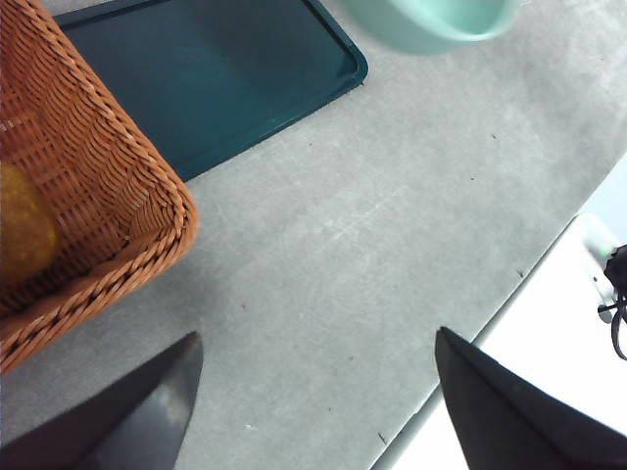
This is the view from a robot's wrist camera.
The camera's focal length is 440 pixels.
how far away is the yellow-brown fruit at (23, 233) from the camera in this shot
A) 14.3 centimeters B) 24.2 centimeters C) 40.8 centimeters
B)

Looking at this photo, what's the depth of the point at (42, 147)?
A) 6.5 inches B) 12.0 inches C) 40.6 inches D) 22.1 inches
B)

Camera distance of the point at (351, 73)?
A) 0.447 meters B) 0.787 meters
A)

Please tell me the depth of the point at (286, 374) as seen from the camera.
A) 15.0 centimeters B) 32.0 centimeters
B)

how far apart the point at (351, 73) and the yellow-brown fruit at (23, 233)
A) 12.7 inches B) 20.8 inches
A)

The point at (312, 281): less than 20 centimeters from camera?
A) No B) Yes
A)

